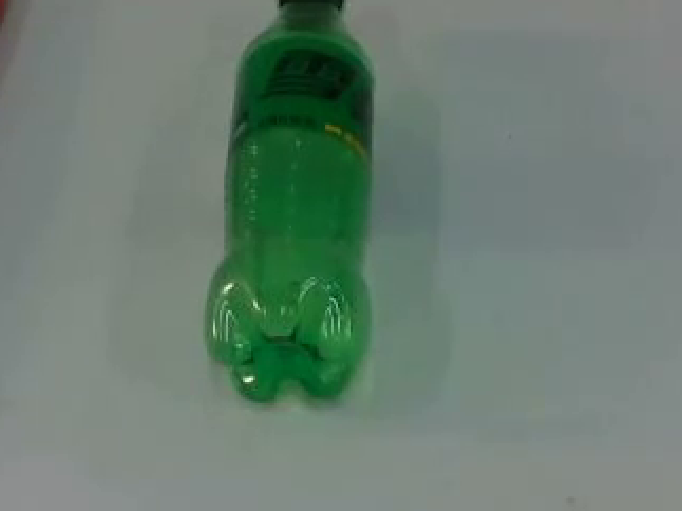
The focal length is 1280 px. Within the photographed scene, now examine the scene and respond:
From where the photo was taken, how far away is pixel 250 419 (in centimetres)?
48.1

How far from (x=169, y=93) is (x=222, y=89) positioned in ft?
0.08

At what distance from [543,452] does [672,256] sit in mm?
116

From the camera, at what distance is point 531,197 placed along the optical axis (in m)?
0.56

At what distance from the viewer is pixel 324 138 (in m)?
0.51

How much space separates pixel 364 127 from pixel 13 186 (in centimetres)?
16.5

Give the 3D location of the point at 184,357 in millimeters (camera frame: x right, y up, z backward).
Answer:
(-61, -40, -503)

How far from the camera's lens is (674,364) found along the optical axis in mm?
498

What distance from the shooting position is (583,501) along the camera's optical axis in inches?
17.84

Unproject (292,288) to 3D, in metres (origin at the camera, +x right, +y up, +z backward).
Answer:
(-0.017, -0.012, -0.458)

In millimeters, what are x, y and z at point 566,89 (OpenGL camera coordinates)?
(104, 76, -616)

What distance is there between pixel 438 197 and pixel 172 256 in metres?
0.12

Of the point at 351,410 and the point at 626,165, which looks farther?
the point at 626,165

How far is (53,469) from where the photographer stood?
465mm

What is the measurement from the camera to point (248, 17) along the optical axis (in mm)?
662

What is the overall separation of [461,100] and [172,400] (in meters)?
0.21

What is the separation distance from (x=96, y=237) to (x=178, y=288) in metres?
0.05

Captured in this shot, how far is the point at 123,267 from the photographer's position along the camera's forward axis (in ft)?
1.77

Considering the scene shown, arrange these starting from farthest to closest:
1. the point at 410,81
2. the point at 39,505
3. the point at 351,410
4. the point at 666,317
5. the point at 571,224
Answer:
the point at 410,81
the point at 571,224
the point at 666,317
the point at 351,410
the point at 39,505

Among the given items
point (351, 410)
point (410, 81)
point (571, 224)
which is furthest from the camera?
point (410, 81)

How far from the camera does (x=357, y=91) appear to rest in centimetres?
53.7

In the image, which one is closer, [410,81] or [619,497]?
[619,497]

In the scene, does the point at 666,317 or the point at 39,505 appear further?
the point at 666,317
